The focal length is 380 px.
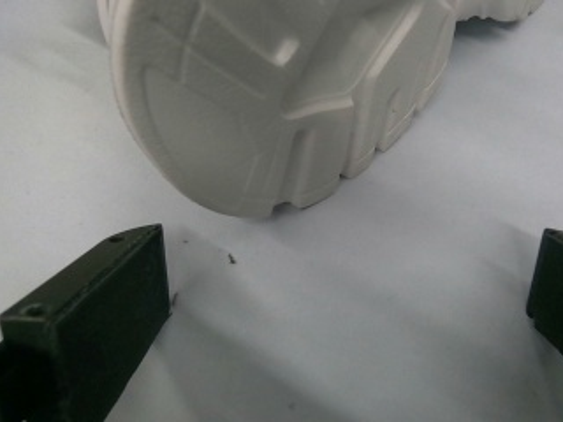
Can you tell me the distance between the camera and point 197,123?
0.07 m

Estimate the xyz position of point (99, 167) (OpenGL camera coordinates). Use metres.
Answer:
(-0.054, 0.013, -0.117)

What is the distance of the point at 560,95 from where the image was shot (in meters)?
0.12

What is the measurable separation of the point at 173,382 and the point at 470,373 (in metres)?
0.07

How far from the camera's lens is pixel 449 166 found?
0.11 meters

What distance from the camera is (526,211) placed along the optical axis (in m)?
0.10

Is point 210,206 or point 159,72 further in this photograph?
point 210,206

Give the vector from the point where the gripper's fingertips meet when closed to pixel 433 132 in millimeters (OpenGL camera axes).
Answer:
(31, 31, -5)

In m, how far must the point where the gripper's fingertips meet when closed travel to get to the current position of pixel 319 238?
0.01

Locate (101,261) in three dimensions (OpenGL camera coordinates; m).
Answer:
(-0.030, -0.008, -0.066)

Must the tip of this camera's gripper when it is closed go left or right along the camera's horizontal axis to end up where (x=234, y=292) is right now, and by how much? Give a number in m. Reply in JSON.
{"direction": "left", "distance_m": 0.029}

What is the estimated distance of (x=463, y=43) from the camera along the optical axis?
0.13 m

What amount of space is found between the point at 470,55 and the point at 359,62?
73mm

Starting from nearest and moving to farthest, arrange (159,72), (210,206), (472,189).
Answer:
(159,72)
(210,206)
(472,189)

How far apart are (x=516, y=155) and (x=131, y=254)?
0.11 metres

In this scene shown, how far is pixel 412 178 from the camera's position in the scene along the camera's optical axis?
0.11 meters

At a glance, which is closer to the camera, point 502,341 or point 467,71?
point 502,341

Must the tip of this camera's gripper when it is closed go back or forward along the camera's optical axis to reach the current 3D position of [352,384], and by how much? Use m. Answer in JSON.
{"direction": "back", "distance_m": 0.026}

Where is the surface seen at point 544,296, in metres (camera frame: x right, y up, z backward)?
(0.054, -0.018, -0.075)

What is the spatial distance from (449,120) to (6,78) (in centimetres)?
15.0

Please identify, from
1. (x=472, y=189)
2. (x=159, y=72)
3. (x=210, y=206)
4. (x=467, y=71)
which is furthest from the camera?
(x=467, y=71)

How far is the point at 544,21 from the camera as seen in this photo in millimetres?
137

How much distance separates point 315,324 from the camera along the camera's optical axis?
3.63 inches

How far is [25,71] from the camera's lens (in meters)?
0.14

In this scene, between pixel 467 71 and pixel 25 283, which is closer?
pixel 25 283

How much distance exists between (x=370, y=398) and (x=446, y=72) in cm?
10.7
